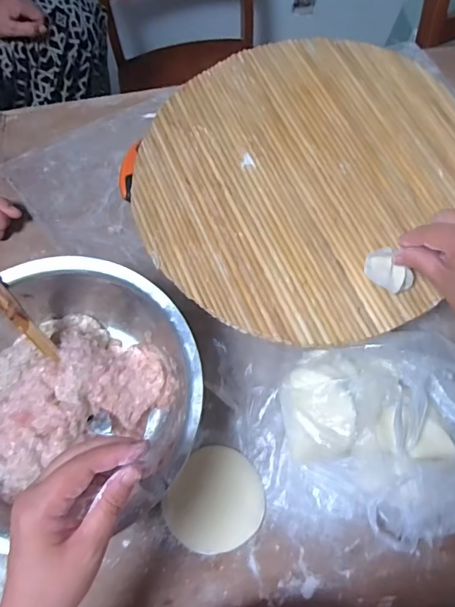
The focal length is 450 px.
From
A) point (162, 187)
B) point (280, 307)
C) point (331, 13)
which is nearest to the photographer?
point (280, 307)

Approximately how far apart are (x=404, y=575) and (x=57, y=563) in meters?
0.36

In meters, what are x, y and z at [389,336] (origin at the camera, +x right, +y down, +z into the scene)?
(0.165, 0.034, 0.449)

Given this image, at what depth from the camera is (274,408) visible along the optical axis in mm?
530

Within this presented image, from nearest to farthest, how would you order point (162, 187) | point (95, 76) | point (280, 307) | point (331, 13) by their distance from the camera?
1. point (280, 307)
2. point (162, 187)
3. point (95, 76)
4. point (331, 13)

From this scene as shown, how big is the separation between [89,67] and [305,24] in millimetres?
938

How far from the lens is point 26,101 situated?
0.87 meters

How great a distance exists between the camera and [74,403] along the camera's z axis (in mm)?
475

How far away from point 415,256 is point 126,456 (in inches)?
11.74

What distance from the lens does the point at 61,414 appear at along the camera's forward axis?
472 millimetres

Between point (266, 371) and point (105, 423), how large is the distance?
0.634 feet

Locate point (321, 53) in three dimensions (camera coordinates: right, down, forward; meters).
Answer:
(0.123, -0.323, 0.584)

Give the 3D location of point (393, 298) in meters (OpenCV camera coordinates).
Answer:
(0.170, -0.004, 0.455)

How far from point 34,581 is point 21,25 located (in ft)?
2.84

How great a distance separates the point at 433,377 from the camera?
501 mm

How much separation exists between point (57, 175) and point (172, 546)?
528mm

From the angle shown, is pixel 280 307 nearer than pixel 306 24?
Yes

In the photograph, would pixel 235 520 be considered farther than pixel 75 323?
No

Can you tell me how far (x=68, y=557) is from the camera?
0.28m

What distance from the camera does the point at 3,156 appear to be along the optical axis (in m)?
0.69

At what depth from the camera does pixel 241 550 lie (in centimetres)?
47.4

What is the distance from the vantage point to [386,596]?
454mm
